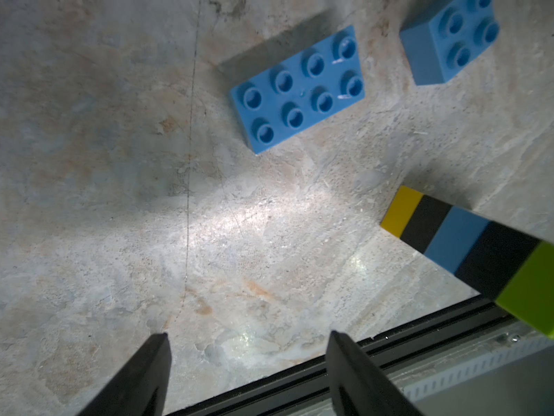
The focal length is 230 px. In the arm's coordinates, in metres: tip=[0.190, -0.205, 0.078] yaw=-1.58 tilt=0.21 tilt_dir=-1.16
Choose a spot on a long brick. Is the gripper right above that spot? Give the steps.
Long brick: at (296, 90)
Where the gripper would land: (227, 250)
Offset right in the picture: about 0.034 m
Offset up in the picture: about 0.091 m
Picture right, in the arm's axes = (cos(yaw), sin(yaw)) = (cos(-1.58), sin(-1.58)) = (-0.009, -1.000)
Picture up, in the arm's axes = (-sin(yaw), cos(yaw)) = (1.000, -0.009)
Move = offset right * picture right + offset up * picture up = 0.034 * (-0.009, -1.000) + 0.091 * (1.000, -0.009) = (0.091, -0.035) m
Goal = tip + move = (0.190, -0.205) + (0.091, -0.035) = (0.281, -0.240) m
Length of the move = sqrt(0.091^2 + (-0.035)^2) = 0.097 m
Lined up (within 0.02 m)? 0.097 >= 0.02, so no
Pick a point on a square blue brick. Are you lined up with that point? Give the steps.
Square blue brick: at (448, 42)
Where the gripper would land: (227, 250)
Offset right in the picture: about 0.113 m
Offset up in the picture: about 0.112 m
Picture right, in the arm's axes = (cos(yaw), sin(yaw)) = (cos(-1.58), sin(-1.58)) = (-0.009, -1.000)
Picture up, in the arm's axes = (-sin(yaw), cos(yaw)) = (1.000, -0.009)
Move = offset right * picture right + offset up * picture up = 0.113 * (-0.009, -1.000) + 0.112 * (1.000, -0.009) = (0.111, -0.114) m
Goal = tip + move = (0.190, -0.205) + (0.111, -0.114) = (0.301, -0.319) m
Length of the move = sqrt(0.111^2 + (-0.114)^2) = 0.159 m
Lined up (within 0.02 m)? 0.159 >= 0.02, so no
